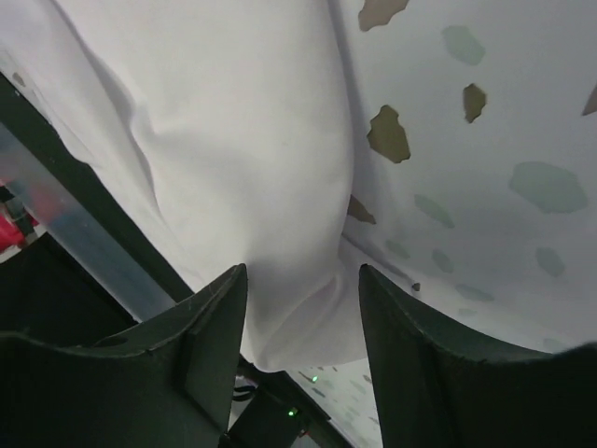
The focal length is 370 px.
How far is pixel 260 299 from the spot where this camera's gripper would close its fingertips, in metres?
0.038

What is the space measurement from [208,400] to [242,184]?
10.1 cm

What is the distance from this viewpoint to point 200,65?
0.149 meters

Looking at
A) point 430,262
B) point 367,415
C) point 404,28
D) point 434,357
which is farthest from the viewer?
point 367,415

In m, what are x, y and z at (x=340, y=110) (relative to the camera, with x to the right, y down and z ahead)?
(0.011, -0.040, 0.123)

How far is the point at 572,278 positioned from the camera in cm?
11.1

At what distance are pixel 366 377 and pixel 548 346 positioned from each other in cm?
14.5

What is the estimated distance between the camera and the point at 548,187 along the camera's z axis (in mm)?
98

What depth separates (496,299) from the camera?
0.443 ft

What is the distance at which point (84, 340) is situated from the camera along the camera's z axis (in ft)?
1.686

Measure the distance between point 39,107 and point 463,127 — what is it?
351 millimetres

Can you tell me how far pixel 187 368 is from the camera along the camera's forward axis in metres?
0.071

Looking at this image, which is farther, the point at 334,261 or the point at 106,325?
the point at 106,325

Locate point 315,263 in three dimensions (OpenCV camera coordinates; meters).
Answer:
(0.004, 0.015, 0.167)

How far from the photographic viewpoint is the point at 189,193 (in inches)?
7.69

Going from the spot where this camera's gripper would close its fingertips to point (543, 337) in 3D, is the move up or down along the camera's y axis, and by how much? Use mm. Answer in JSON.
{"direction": "down", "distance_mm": 21}

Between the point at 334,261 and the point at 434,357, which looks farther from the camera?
the point at 334,261

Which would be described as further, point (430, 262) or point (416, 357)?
point (430, 262)

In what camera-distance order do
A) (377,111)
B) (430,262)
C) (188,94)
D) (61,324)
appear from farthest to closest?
(61,324)
(188,94)
(430,262)
(377,111)

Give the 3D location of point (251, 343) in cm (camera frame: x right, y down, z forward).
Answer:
(-2.8, 5.9, 18.9)

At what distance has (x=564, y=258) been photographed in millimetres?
108

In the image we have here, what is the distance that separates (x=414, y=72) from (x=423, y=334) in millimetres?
69

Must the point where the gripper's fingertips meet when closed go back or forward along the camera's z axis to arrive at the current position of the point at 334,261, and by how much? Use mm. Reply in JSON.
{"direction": "forward", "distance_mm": 22}

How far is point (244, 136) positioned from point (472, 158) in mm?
90

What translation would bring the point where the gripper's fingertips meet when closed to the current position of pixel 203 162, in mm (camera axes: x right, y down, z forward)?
(-48, -50, 28)

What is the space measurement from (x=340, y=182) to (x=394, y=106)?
3.9cm

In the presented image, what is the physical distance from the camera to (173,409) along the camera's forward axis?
0.065m
